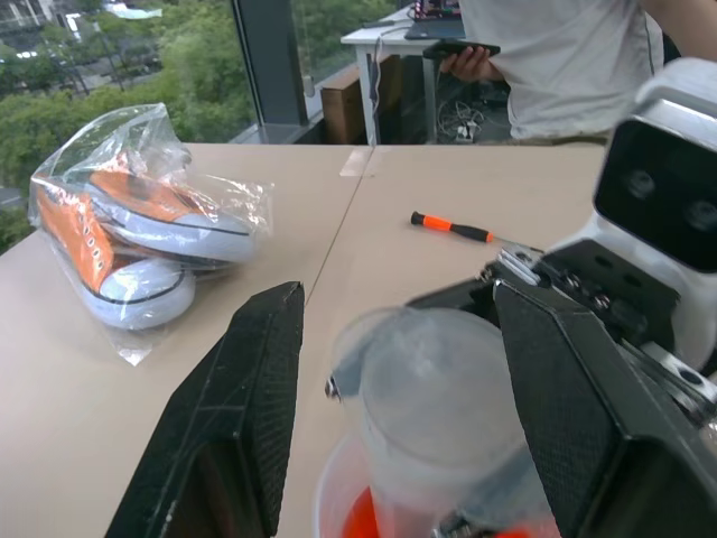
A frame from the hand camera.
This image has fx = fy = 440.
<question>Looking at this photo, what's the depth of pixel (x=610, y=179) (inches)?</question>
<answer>5.2 inches</answer>
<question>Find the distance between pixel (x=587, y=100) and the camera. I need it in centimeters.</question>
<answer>89.7 centimeters</answer>
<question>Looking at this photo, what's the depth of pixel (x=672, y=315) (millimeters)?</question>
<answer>136 millimeters</answer>
